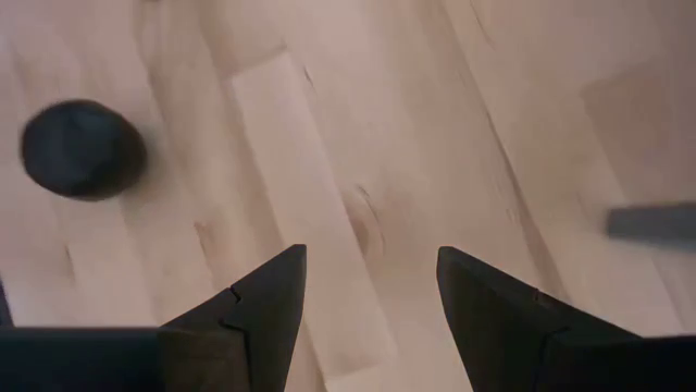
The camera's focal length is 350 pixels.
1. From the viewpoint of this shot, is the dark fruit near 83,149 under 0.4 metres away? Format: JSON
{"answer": true}
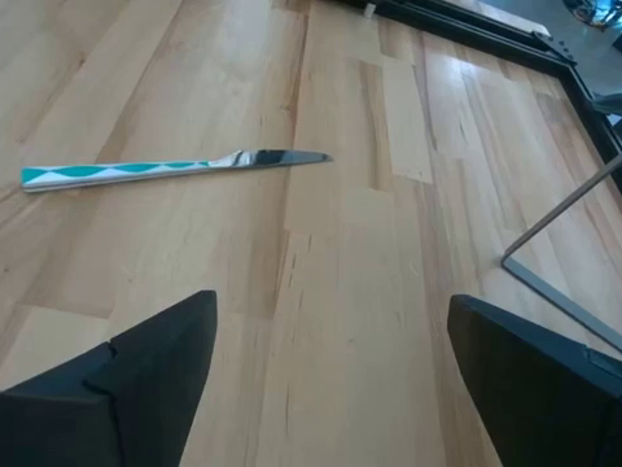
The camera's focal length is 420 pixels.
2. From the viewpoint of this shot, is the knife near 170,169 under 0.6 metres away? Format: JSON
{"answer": true}
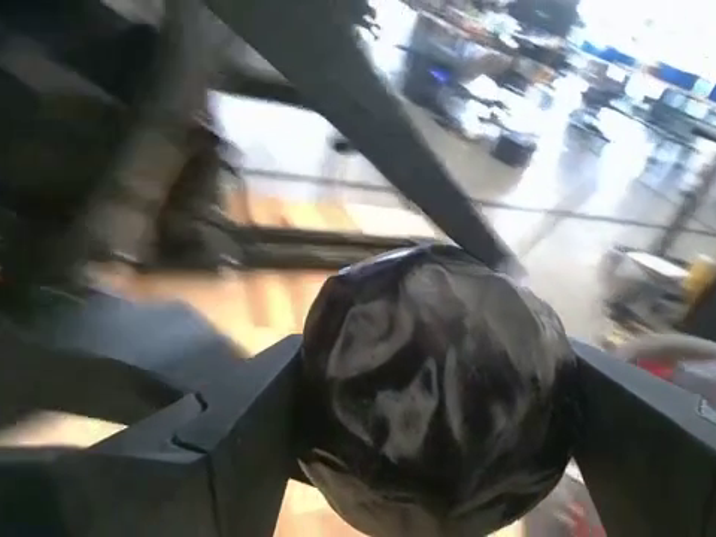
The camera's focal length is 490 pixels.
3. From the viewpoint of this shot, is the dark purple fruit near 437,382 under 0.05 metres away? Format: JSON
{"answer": false}
